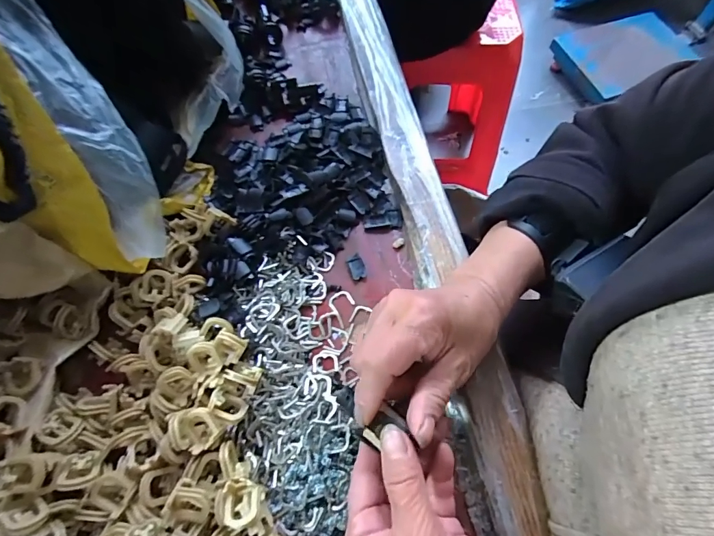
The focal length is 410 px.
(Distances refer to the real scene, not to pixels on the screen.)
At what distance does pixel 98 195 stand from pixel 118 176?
19 millimetres

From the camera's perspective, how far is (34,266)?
0.28 m

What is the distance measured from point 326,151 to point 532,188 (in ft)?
0.65

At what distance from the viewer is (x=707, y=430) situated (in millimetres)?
130

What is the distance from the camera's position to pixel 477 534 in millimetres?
260

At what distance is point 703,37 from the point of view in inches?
58.15

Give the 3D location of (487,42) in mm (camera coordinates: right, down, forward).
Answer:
(260, -449, 810)

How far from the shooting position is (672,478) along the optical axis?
0.441 feet

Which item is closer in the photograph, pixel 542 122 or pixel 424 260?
pixel 424 260

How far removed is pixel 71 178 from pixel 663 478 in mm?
337

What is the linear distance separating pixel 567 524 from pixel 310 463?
0.506 ft

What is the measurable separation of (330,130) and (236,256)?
0.17 metres

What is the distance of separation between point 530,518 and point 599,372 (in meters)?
0.13

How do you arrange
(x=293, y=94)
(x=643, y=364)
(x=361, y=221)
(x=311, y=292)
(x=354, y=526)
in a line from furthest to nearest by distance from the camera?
(x=293, y=94) > (x=361, y=221) > (x=311, y=292) > (x=354, y=526) > (x=643, y=364)

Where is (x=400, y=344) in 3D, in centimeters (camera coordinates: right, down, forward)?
(2.2, 3.9, 21.0)

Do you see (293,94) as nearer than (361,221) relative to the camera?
No

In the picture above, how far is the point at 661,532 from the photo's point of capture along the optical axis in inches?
5.28

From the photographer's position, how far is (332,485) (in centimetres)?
26.2

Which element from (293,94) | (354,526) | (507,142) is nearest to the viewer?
(354,526)

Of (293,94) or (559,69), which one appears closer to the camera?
(293,94)

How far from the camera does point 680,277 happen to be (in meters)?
0.15

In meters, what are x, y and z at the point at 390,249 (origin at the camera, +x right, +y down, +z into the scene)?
(0.030, -0.016, 0.357)

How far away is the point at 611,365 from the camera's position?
0.17 meters
